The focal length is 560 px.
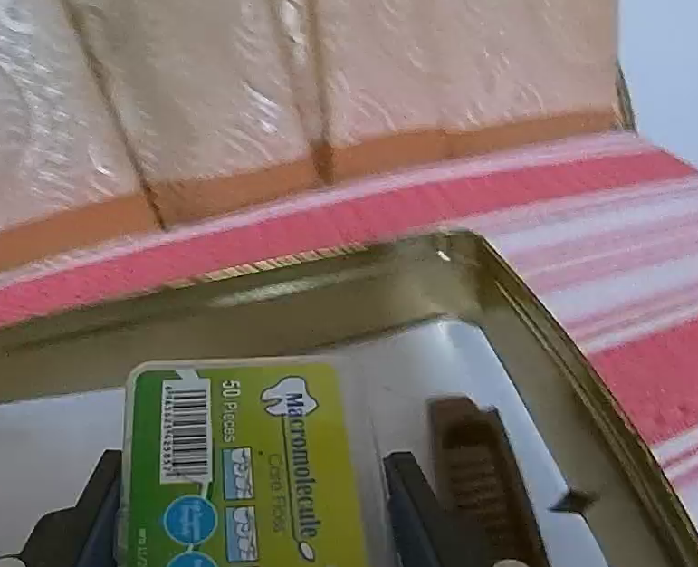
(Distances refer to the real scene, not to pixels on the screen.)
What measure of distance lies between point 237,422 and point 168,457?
15 mm

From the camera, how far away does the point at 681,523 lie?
99 mm

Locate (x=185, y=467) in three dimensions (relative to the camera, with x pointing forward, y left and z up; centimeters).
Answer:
(9.6, 3.0, -3.4)

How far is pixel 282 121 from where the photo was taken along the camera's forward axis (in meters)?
0.328

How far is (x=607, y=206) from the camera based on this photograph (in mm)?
316

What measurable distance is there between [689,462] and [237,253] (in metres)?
0.248

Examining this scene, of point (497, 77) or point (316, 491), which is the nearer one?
point (316, 491)

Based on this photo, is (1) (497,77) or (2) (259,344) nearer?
(2) (259,344)

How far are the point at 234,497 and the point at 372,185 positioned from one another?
0.288 metres

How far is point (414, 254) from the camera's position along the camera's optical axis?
0.208m

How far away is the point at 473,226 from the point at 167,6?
21.0cm

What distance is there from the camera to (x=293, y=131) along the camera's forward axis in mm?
334

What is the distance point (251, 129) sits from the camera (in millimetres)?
326

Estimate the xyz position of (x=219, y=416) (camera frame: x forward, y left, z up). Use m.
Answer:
(0.104, 0.025, -0.026)

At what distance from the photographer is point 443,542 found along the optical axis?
83mm

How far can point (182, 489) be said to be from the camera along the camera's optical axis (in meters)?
0.093

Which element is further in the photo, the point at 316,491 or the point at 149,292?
the point at 149,292

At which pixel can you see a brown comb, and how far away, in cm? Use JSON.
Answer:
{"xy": [484, 484], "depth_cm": 14.7}

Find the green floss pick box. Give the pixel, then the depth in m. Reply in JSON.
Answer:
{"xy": [249, 537], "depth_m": 0.089}
